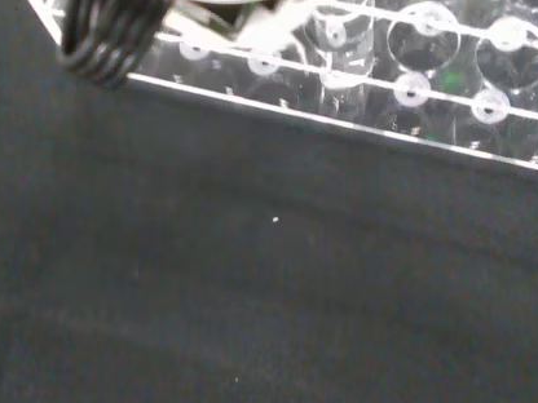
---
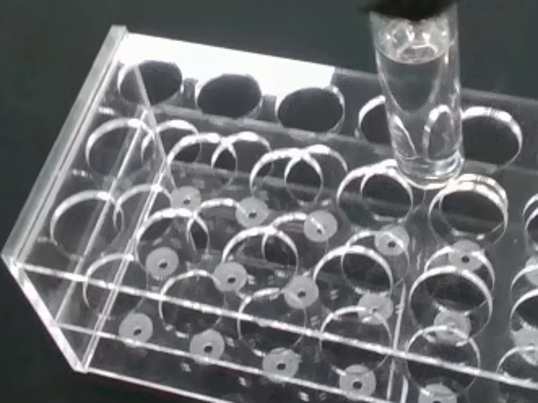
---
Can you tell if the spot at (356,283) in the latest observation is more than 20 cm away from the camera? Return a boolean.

True

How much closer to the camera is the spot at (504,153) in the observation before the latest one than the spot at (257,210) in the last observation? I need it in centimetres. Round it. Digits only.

9

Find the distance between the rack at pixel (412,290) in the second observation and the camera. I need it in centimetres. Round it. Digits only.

32

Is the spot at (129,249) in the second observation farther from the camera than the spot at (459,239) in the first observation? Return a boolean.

True

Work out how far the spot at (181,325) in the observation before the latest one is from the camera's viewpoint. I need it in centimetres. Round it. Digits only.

24

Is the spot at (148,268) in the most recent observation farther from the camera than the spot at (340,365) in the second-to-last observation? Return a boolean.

True

